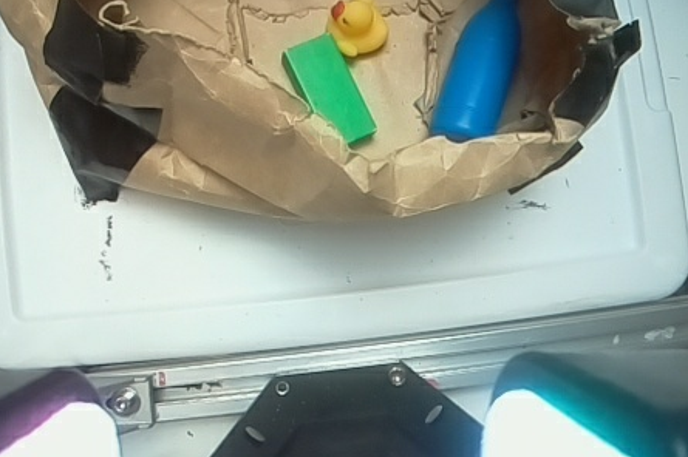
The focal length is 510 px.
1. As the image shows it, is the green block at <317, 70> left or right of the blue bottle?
Left.
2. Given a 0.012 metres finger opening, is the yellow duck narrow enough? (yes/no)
No.
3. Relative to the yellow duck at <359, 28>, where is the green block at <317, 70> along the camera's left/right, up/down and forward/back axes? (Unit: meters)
0.022 metres left, 0.022 metres down, 0.004 metres forward.
